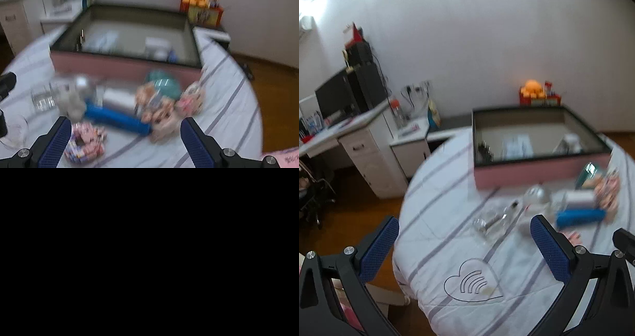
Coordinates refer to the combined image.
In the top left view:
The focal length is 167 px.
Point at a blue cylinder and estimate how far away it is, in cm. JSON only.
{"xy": [117, 118], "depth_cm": 22.3}
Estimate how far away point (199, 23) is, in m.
1.16
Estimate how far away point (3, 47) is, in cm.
165.7
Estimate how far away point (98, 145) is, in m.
0.20
